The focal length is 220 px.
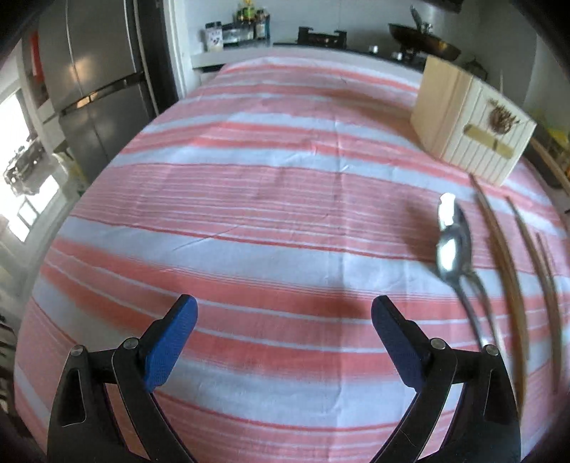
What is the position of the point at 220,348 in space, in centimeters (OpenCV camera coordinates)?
(-3.4, 6.0, 10.4)

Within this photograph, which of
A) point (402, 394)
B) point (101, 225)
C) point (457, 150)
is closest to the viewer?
point (402, 394)

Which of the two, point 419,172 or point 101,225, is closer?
point 101,225

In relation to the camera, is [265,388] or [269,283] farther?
[269,283]

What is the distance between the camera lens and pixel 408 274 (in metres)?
0.130

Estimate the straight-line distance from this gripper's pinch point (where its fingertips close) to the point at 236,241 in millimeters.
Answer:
46

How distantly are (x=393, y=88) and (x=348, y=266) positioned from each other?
0.509 m

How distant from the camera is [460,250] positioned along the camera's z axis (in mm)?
121

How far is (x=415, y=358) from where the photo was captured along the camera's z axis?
0.061m

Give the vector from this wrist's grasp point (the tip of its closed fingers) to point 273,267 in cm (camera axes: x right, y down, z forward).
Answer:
(-0.6, -1.5, 0.3)

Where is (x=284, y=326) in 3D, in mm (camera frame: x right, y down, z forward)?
(1, 49, 113)

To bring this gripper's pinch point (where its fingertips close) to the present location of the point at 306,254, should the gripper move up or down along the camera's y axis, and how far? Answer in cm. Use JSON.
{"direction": "up", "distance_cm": 2.3}

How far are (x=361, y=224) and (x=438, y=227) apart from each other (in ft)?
0.246

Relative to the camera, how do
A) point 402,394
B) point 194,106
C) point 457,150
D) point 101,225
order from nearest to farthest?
1. point 402,394
2. point 101,225
3. point 457,150
4. point 194,106

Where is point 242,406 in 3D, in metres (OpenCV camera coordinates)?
(-0.021, 0.086, 0.085)

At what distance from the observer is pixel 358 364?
9.9 centimetres

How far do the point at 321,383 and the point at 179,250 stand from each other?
0.121 metres

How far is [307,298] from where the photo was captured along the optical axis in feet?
0.401

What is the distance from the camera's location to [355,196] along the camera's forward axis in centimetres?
17.0

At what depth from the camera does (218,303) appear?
0.120 meters

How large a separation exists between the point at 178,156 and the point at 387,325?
23.5cm

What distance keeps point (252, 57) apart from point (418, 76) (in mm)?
479

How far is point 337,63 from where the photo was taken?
431 millimetres

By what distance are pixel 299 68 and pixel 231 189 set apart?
468mm

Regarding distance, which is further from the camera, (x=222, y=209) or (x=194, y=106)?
(x=194, y=106)

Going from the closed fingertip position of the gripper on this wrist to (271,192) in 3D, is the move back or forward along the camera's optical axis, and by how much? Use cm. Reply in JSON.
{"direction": "forward", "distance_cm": 4.1}

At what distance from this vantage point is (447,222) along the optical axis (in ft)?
0.430
